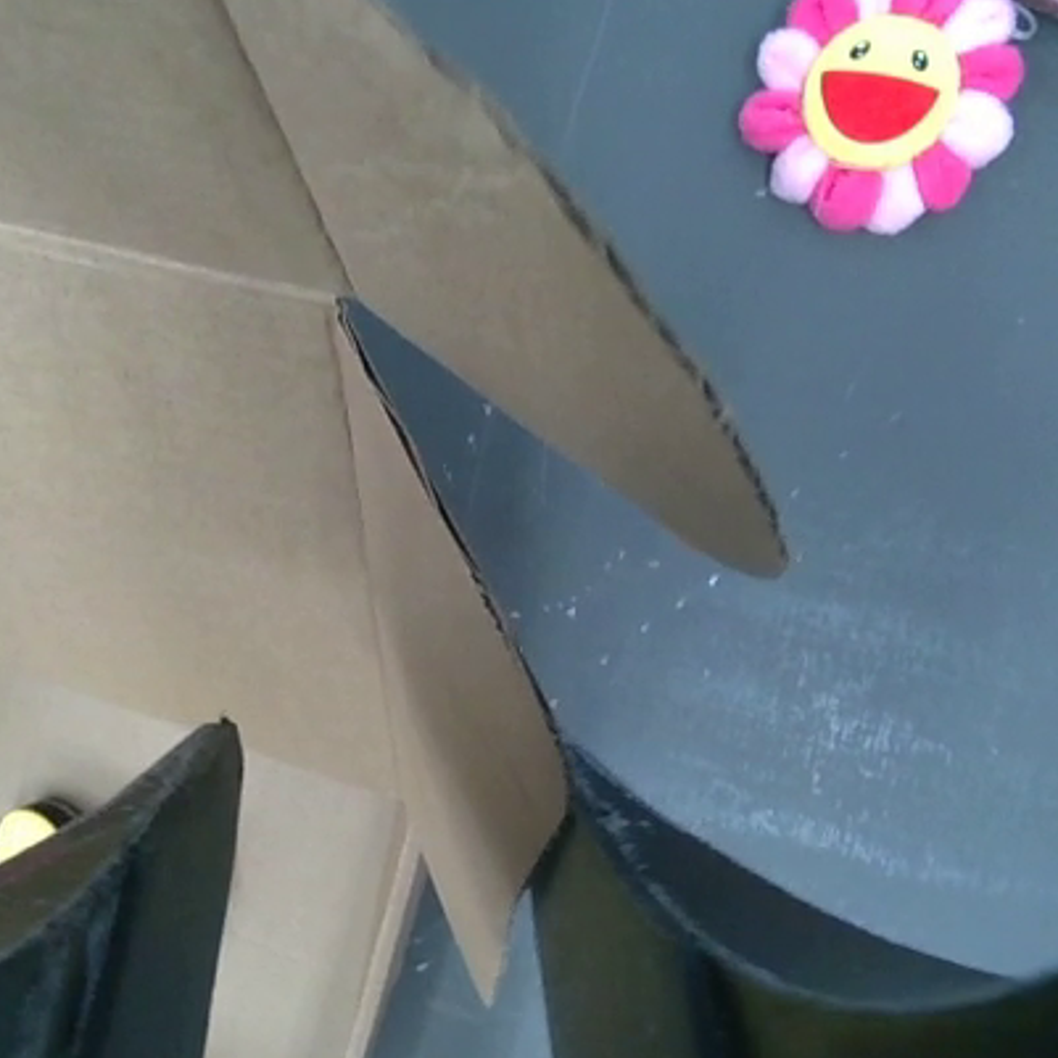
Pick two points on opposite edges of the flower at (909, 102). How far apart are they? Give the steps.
Physical span ≈ 7.1 cm
Endpoints: (759, 58), (1012, 133)
Span in the image = sqrt((1012 - 759)^2 + (133 - 58)^2) = 264 px
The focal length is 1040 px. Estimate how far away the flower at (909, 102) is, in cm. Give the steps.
Depth = focal length * physical span / span in the image = 1040 * 7.1 / 264 = 28.0 cm
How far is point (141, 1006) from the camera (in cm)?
9.1
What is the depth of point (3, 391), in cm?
16.2
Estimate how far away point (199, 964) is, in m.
0.118
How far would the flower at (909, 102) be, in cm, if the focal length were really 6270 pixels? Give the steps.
Depth = focal length * physical span / span in the image = 6270 * 7.1 / 264 = 168.6 cm
